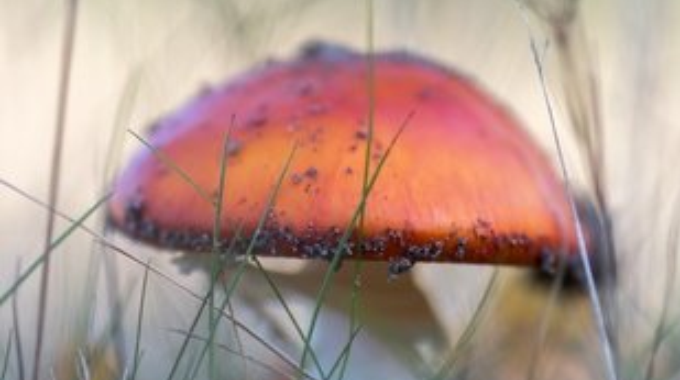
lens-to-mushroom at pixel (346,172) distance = 15.9 inches
